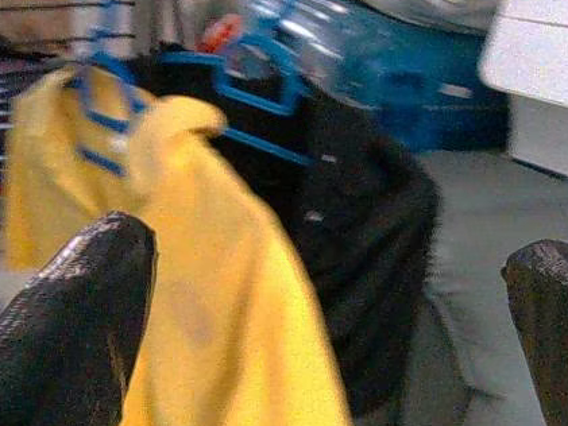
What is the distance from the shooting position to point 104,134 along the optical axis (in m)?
0.428

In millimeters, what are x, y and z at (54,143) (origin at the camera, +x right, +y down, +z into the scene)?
(-184, -55, 438)

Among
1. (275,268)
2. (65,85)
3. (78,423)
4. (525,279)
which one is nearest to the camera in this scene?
(78,423)

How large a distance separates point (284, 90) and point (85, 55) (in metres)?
0.158

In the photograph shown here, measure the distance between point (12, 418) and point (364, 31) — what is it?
0.872 m

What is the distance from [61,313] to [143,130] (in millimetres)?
321

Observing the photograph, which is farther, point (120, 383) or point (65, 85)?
point (65, 85)

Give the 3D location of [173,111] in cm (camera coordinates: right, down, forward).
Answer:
(-7.4, -6.7, 36.7)

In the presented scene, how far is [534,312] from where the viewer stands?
0.304 ft

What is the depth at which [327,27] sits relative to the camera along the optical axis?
35.02 inches

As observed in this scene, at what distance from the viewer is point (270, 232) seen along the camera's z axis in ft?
1.127

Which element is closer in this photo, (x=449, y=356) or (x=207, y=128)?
(x=207, y=128)

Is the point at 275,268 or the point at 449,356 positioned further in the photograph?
the point at 449,356

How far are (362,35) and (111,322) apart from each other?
830mm

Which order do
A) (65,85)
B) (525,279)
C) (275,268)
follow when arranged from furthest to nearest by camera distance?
1. (65,85)
2. (275,268)
3. (525,279)

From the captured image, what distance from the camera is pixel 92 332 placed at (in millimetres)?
71

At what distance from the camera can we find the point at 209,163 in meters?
0.365

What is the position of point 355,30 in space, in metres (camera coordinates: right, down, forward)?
(0.110, -0.284, 0.865)

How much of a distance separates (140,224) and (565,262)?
0.233 feet

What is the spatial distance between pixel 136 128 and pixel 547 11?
20.84 inches

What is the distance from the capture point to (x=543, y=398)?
0.298ft

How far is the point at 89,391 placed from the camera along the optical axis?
2.75 inches

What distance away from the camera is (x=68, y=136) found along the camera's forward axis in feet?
1.456
